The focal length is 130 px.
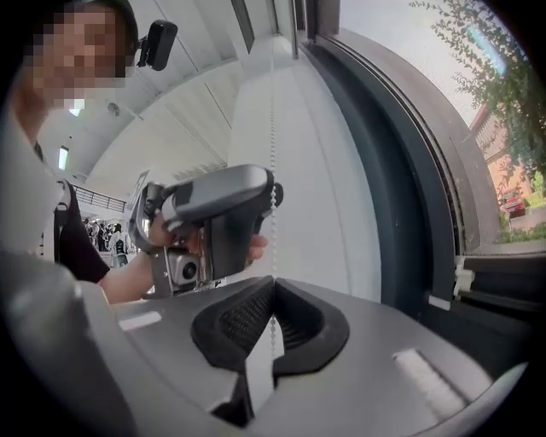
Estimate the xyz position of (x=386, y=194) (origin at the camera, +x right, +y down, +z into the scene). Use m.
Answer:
(0.150, -0.030, 0.138)

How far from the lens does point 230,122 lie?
166.1 centimetres

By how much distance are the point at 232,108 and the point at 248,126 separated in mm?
1832

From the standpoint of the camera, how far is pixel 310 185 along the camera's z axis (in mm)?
195

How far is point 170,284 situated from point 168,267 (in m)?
0.017

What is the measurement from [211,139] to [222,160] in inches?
26.17

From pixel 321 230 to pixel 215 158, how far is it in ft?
9.762

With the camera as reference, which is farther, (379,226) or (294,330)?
(379,226)

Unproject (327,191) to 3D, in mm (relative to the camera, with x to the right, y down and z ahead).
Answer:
(81, -39, 188)

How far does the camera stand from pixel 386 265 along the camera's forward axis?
0.135m

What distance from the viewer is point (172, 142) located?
1.789m

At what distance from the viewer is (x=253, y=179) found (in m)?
0.090

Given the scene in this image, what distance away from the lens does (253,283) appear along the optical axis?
0.090 meters

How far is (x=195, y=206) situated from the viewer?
0.084 meters

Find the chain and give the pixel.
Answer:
[273,158]

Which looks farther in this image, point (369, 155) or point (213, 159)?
point (213, 159)

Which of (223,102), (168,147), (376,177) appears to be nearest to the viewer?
(376,177)

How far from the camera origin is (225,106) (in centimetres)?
135.8
